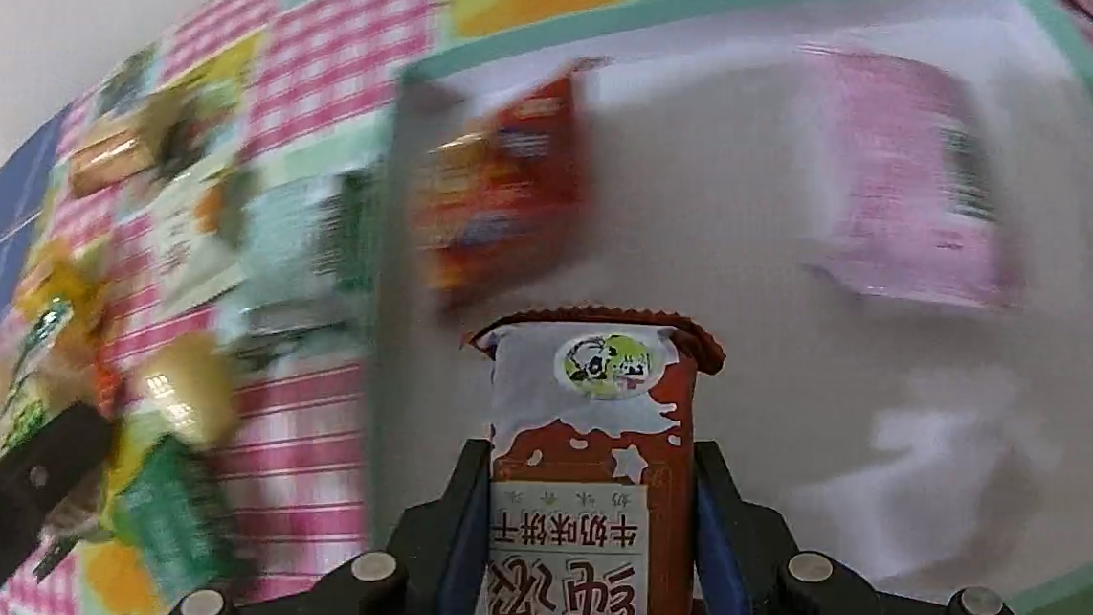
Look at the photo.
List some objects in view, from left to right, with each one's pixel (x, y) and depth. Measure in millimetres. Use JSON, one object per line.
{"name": "brown snack packet", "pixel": [118, 147], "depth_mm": 271}
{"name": "green snack packet", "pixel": [178, 519], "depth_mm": 174}
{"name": "pale yellow round object", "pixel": [189, 380], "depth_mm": 194}
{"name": "red snack packet", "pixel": [499, 203], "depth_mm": 159}
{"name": "pink snack packet", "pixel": [901, 207], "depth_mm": 144}

